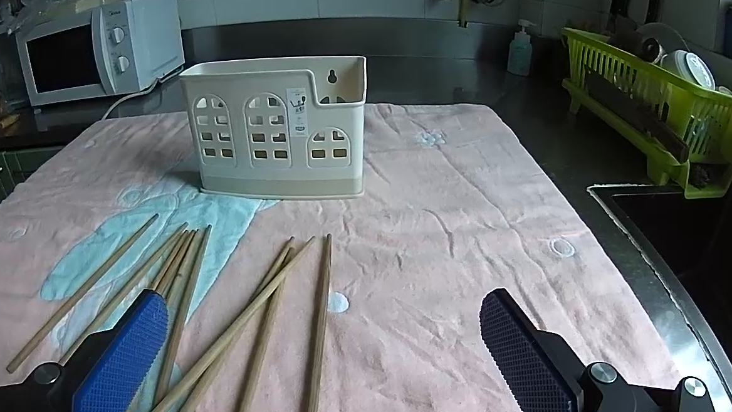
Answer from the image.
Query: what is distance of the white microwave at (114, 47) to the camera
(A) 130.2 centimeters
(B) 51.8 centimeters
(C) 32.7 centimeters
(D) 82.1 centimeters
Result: D
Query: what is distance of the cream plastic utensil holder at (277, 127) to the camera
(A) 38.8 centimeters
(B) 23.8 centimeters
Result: A
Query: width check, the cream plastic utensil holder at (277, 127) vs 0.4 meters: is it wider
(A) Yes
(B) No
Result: B
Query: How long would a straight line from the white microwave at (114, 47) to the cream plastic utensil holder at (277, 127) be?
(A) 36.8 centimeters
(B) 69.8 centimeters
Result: B
